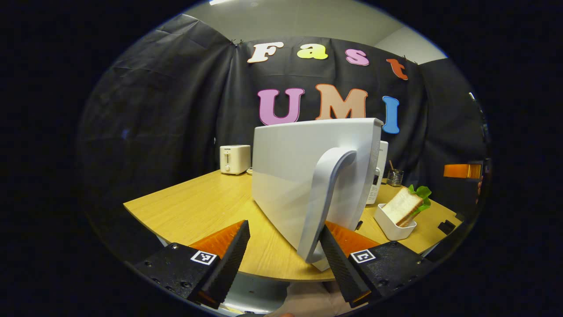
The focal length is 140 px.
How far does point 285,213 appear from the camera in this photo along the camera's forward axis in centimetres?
21.2

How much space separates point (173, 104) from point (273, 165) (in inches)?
26.62

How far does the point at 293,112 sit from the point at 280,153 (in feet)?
2.169

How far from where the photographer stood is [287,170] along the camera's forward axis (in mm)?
210

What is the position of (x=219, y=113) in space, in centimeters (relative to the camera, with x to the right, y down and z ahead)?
(-44.2, -38.2, 88.9)

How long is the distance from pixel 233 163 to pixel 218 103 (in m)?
0.551

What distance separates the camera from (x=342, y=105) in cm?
73.4

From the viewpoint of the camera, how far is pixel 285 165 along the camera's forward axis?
0.215 meters

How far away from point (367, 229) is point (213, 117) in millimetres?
1046

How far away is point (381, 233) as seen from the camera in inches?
8.64

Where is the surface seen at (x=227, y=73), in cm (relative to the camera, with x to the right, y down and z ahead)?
(-42.2, -77.8, 84.5)

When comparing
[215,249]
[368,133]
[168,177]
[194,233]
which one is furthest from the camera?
[168,177]

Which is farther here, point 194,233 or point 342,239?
point 194,233

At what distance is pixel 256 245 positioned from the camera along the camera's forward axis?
20.5 cm

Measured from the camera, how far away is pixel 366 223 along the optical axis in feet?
0.913

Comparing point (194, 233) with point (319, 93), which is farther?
point (319, 93)

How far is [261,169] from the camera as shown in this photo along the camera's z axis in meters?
0.307

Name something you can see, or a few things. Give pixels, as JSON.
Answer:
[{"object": "door handle", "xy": [328, 202]}]
